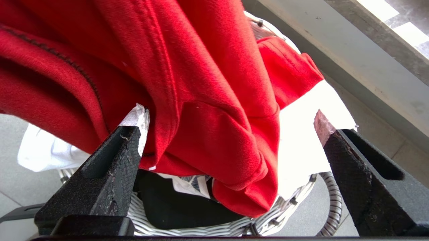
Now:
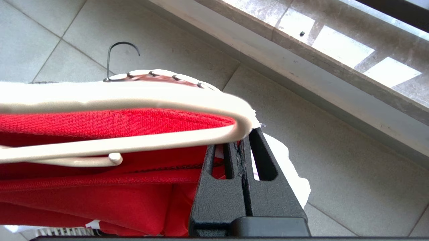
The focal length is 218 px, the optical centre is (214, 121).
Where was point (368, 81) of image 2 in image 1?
[399, 42]
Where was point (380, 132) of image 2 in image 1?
[372, 95]
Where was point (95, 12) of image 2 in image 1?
out of view
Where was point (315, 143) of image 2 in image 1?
hidden
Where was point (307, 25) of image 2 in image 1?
out of view
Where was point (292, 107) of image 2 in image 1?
hidden
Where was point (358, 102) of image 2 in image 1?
[370, 64]
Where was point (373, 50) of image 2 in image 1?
[410, 11]
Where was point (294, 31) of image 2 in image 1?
out of view
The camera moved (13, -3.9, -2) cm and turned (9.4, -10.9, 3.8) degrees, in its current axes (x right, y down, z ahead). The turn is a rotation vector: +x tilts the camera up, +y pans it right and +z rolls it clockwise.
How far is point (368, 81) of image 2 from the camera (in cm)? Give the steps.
In image 1: (399, 42)
Lens distortion: small
Corrected for the turn = (399, 42) rotated by (-9.4, 10.9, -3.8) degrees = (465, 54)
Shift in x = 465 − 368 = 97 px
Pixels from centre = 465 − 214 = 251 px
Depth = (focal length × move right − pixels from centre × move ahead) / shift = (218 × 13 − 251 × (-2)) / 97 = (2834 − (-502)) / 97 = 3336 / 97 = 34.4 cm
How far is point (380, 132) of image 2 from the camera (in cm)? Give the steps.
In image 1: (372, 95)
Lens distortion: small
Corrected for the turn = (372, 95) rotated by (-9.4, 10.9, -3.8) degrees = (443, 116)
Shift in x = 443 − 380 = 63 px
Pixels from centre = 443 − 214 = 229 px
Depth = (focal length × move right − pixels from centre × move ahead) / shift = (218 × 13 − 229 × (-2)) / 63 = (2834 − (-458)) / 63 = 3292 / 63 = 52.3 cm
